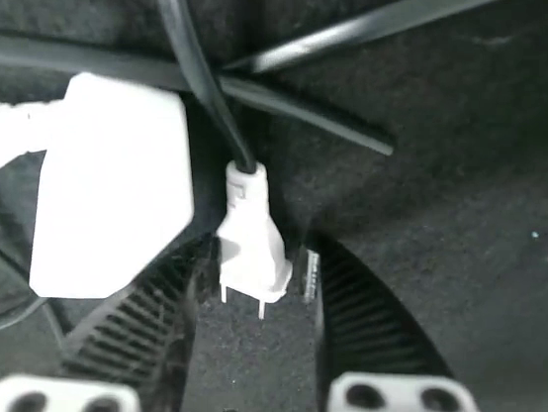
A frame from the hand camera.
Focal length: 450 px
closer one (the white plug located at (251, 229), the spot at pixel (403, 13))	The spot at pixel (403, 13).
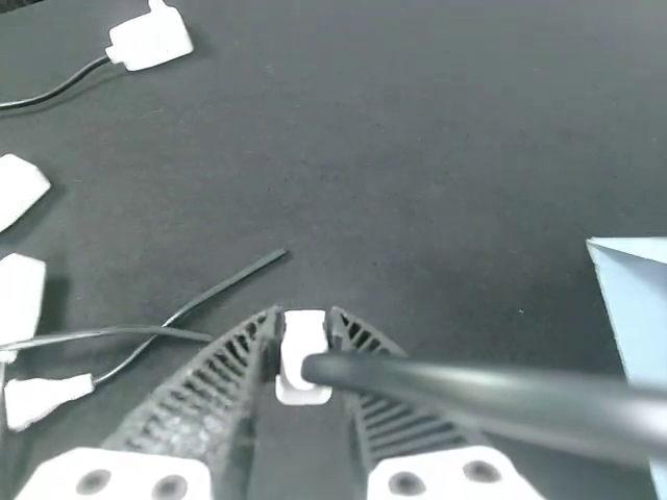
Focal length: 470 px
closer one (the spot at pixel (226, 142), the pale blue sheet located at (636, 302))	The pale blue sheet located at (636, 302).
